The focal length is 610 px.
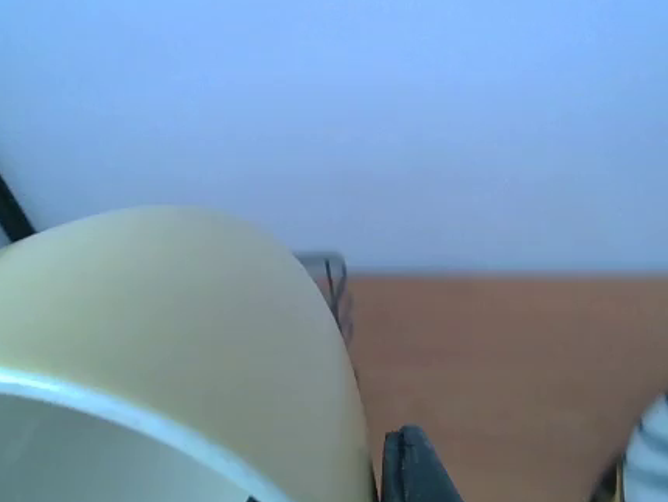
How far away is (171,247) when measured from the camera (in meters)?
0.096

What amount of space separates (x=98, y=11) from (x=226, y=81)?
15.8 centimetres

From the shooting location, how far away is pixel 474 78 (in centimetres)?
55.7

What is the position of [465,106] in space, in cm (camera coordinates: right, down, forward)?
(12.6, -13.8, 57.6)

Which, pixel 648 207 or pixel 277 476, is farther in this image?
pixel 648 207

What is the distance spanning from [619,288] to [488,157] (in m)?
0.180

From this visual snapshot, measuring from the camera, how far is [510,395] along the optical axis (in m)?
0.515

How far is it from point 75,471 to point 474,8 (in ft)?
1.640

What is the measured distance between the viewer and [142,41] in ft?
2.161

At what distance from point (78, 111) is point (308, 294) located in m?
0.735

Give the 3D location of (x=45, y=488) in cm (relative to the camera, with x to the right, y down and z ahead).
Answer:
(-5.8, 4.8, 12.4)

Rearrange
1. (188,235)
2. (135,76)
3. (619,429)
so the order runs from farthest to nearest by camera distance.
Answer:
(135,76) > (619,429) > (188,235)

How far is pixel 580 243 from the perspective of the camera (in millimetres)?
621

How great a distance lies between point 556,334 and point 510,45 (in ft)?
0.868

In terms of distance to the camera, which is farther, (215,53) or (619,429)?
(215,53)

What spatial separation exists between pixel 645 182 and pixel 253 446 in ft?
1.915

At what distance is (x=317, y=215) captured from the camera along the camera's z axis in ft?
2.362

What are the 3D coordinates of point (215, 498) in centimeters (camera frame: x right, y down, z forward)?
(-2.5, 5.1, 12.7)

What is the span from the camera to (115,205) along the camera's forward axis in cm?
83.6

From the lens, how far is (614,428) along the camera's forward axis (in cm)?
46.3

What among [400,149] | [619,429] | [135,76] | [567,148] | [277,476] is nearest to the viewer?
[277,476]

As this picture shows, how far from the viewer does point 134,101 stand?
2.341 feet

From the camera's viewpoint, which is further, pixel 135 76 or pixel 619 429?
pixel 135 76
